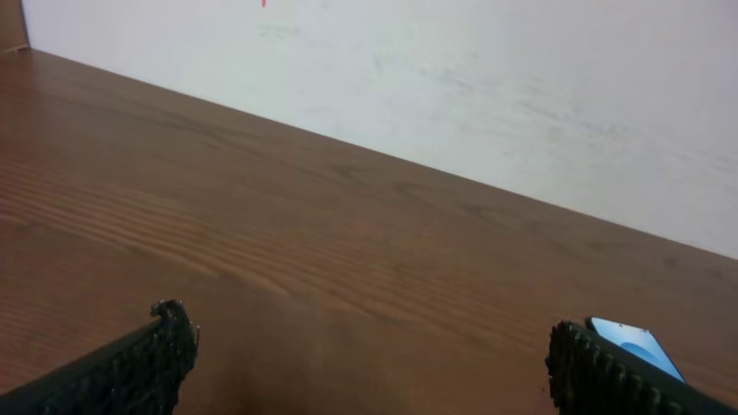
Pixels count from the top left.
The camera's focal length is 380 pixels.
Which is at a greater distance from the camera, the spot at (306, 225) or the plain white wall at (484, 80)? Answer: Farther: the plain white wall at (484, 80)
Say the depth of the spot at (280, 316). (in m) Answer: 0.296 m, roughly.
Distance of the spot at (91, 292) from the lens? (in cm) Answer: Somewhere near 26.6 cm.
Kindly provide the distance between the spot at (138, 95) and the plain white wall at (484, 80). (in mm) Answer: About 504 mm, straight-line.
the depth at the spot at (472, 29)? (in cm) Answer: About 51.2 cm.
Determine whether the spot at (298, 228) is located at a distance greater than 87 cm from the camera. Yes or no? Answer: No.
